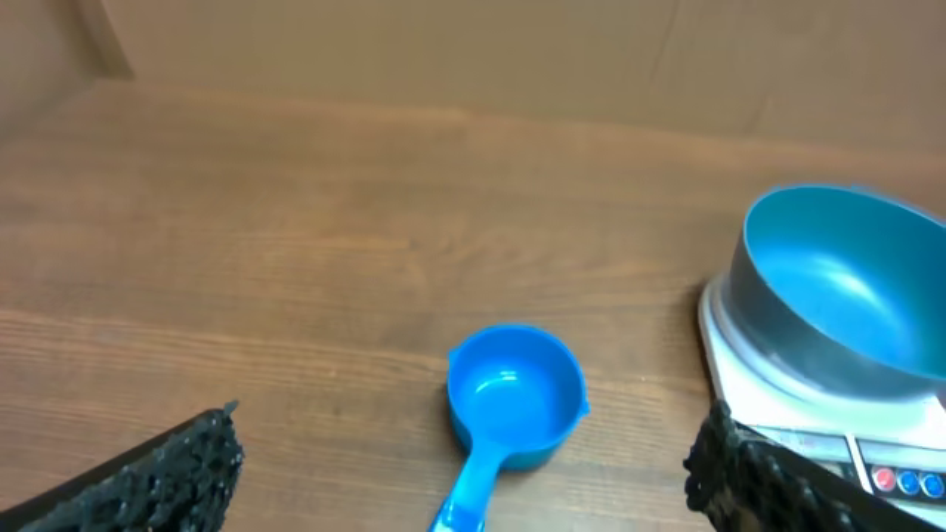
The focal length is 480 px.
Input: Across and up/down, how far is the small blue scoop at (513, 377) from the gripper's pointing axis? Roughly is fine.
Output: It's 3 centimetres to the right and 15 centimetres down.
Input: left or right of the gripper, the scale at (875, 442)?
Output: Right!
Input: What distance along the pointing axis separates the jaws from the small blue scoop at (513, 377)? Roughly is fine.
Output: It's 21 centimetres.
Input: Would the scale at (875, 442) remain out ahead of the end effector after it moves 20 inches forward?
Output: No
